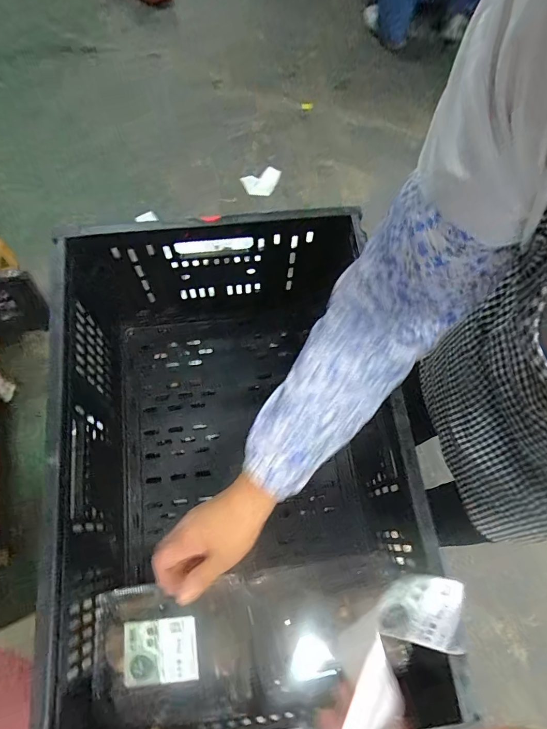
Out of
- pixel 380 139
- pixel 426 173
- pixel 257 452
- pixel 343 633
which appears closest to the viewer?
pixel 426 173

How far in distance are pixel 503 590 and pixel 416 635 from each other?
1.033 metres

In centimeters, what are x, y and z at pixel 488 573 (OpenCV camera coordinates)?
(62.8, 61.4, 109.6)

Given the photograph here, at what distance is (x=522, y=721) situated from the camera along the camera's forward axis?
94.1 centimetres

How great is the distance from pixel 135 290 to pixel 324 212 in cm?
32.1

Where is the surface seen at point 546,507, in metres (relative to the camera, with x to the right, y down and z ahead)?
(0.372, 0.198, 0.522)

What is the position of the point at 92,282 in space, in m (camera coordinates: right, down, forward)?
(-0.277, -0.121, 0.617)

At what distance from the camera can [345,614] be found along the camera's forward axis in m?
0.422

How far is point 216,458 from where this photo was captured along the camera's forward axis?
62.9 centimetres

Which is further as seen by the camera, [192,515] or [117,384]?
[117,384]

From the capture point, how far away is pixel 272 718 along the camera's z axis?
363 millimetres

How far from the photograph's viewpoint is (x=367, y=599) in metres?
0.430

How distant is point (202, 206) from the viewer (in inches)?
62.72

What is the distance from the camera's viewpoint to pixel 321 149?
1578 mm

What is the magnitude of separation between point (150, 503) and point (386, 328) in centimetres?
45.1

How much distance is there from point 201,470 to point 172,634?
25.9 centimetres

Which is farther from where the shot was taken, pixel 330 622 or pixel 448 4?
pixel 448 4

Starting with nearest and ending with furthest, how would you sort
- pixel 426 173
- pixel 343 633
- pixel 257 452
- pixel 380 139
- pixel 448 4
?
pixel 426 173 < pixel 257 452 < pixel 343 633 < pixel 380 139 < pixel 448 4

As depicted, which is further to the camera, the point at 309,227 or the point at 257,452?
the point at 309,227

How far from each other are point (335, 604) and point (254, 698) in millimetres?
129

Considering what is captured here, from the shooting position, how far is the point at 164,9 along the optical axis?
1597 millimetres

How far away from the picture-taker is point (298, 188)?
62.76 inches

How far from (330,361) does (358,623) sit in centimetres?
30.5
